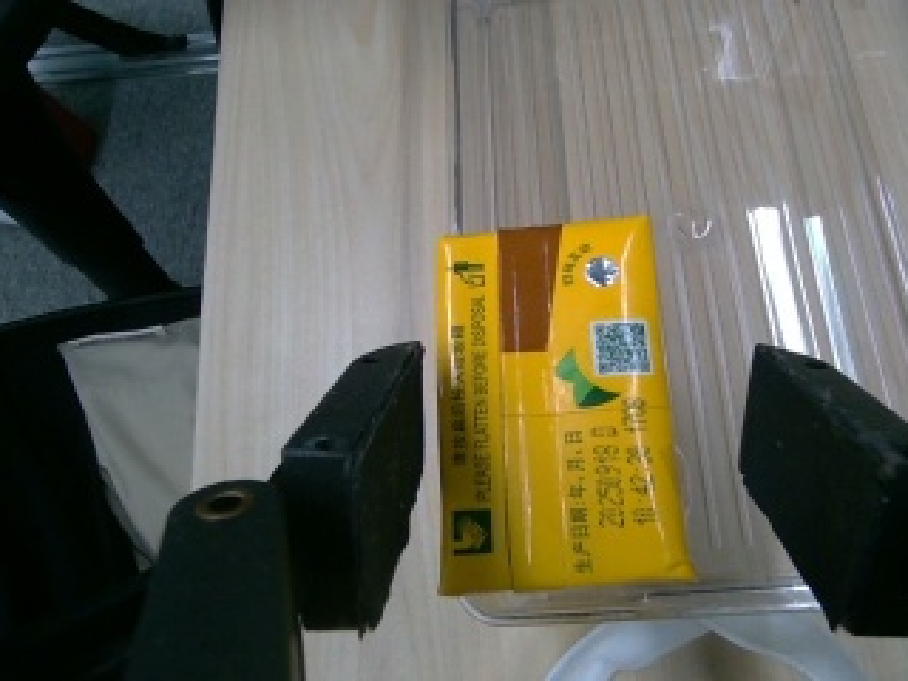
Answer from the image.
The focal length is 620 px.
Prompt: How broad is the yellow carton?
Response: 0.037 m

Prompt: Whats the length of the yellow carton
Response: 0.061 m

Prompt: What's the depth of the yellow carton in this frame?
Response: 0.098 m

